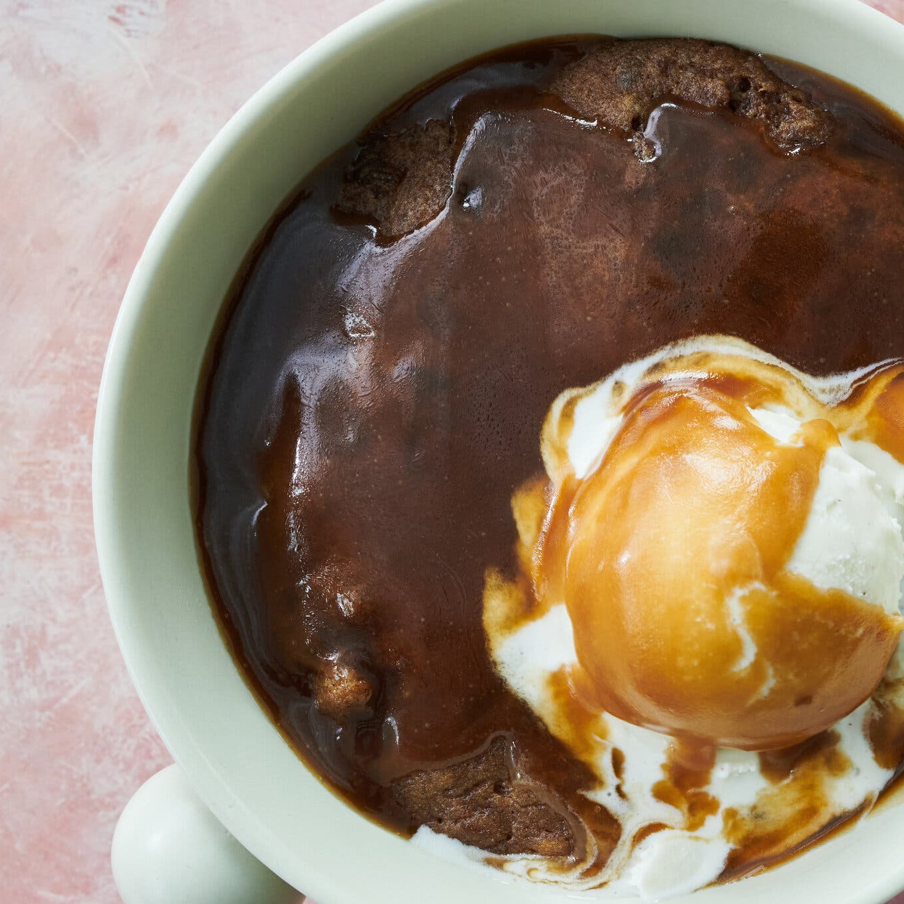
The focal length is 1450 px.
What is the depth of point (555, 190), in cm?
24.6
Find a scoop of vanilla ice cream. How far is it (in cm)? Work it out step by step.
Position in the image: (844, 525)
Edges: (785, 414), (893, 614)
Apparent span = √((893 − 785)² + (614 − 414)²) = 227 px
Actual span ≈ 3.7 cm
Depth = focal length × actual span ÷ apparent span = 1450 × 3.7 ÷ 227 = 23.6 cm
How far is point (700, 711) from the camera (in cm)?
23.6
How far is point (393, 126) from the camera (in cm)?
24.9
